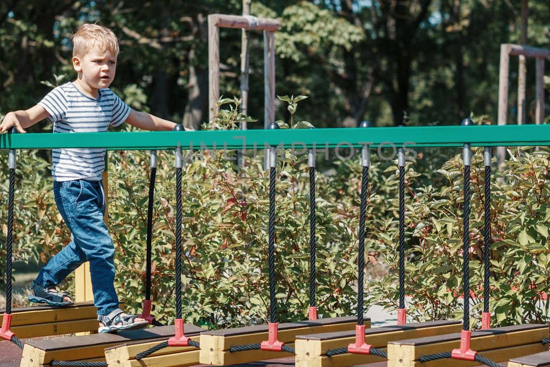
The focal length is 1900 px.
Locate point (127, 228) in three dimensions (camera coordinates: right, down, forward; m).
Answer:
(-0.88, 0.27, 11.42)

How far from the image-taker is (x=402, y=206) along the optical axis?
7357 millimetres

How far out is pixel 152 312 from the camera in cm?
1130

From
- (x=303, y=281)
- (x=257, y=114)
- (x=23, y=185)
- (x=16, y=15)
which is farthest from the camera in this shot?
(x=257, y=114)

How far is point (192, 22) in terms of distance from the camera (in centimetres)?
3794

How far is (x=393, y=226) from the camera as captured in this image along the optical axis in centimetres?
1184

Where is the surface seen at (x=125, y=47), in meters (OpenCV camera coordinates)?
(-2.93, -2.66, 37.27)

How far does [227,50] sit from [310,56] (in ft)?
28.2

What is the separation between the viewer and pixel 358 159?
15899 millimetres

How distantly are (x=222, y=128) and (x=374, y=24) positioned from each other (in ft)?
131

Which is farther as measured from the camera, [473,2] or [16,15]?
[473,2]

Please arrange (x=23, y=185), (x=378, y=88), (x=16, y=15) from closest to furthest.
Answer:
(x=23, y=185)
(x=16, y=15)
(x=378, y=88)

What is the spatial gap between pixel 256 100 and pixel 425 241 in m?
36.2

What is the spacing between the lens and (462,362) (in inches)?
278

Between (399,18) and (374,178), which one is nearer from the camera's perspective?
(374,178)

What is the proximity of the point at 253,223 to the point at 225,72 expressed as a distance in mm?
28589

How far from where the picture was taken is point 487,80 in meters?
63.8

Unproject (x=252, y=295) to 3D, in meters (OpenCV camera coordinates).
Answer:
(-0.13, 0.66, 11.15)

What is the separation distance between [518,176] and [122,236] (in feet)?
8.02

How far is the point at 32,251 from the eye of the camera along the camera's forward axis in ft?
43.4

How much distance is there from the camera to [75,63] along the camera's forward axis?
29.2 feet

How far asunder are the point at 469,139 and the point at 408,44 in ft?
145
